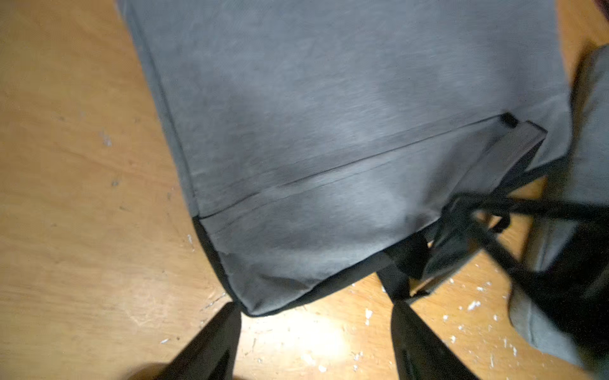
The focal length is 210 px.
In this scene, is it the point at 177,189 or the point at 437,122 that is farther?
the point at 437,122

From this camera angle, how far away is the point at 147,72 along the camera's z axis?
0.13 meters

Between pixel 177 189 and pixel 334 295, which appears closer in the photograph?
pixel 177 189

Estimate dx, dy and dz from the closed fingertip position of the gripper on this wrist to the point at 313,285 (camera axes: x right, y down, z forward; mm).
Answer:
(6, 18, 65)

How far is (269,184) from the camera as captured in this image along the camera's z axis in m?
0.14

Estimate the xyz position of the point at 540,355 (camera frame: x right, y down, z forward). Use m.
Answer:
(0.319, 0.212, 0.287)

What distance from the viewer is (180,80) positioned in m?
0.13

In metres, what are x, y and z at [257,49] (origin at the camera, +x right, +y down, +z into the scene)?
(-0.031, -0.085, 0.139)

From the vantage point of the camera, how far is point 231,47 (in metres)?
0.14

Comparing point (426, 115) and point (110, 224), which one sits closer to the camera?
point (110, 224)

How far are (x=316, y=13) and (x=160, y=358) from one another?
23.7 centimetres

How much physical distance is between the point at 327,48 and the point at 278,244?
134 millimetres

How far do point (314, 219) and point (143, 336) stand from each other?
12.6 centimetres

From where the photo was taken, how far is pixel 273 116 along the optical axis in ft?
0.47

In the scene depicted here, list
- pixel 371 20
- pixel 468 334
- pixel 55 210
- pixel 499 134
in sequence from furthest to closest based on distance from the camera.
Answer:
pixel 468 334
pixel 499 134
pixel 371 20
pixel 55 210

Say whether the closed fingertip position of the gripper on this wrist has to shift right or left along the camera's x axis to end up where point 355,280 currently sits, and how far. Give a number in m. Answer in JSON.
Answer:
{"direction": "right", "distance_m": 0.040}

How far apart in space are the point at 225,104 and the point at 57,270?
12.6 centimetres

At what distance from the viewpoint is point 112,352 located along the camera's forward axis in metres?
0.13

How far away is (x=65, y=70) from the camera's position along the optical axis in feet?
0.37

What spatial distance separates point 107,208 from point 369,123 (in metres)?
0.17

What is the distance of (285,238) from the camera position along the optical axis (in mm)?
150

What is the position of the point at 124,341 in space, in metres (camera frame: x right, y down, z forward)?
(-0.108, 0.086, 0.127)

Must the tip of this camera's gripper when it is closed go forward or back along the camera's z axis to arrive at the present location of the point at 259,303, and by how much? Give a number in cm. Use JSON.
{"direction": "forward", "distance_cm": 5.2}

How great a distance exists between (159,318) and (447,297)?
256 millimetres

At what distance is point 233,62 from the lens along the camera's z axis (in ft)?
0.45

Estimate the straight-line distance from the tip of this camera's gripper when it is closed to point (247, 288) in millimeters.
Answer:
65

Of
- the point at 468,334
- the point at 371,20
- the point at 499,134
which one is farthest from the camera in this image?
the point at 468,334
